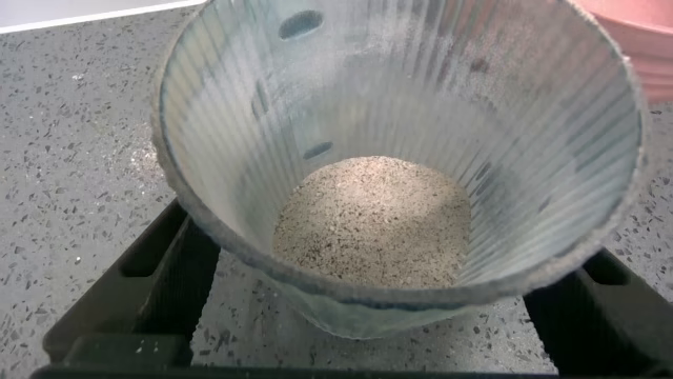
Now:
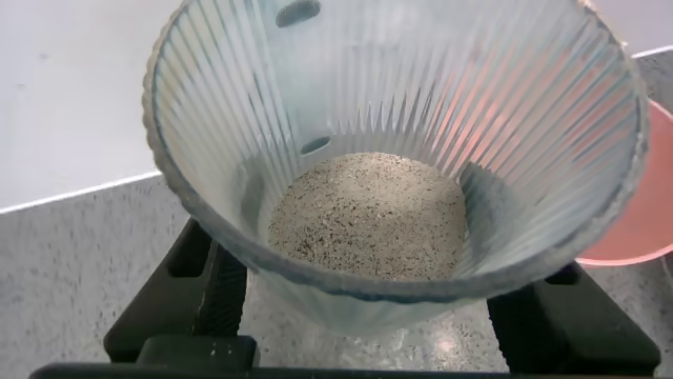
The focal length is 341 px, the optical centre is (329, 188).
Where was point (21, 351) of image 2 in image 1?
out of view
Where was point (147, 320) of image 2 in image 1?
on the gripper
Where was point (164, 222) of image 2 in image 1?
[33, 83]
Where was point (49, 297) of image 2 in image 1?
out of view
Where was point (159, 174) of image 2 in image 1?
[37, 29]
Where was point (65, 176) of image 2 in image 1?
out of view
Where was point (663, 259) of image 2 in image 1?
out of view
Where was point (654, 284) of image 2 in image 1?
out of view
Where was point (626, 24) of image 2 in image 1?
out of view
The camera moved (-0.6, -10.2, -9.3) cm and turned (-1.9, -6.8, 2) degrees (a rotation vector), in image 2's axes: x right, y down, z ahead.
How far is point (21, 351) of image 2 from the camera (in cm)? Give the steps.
Match in image 1: out of view, so can't triangulate
Depth ≈ 28.8 cm
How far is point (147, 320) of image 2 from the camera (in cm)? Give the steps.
Match in image 1: it moves with the camera, so can't triangulate
Depth ≈ 6.7 cm
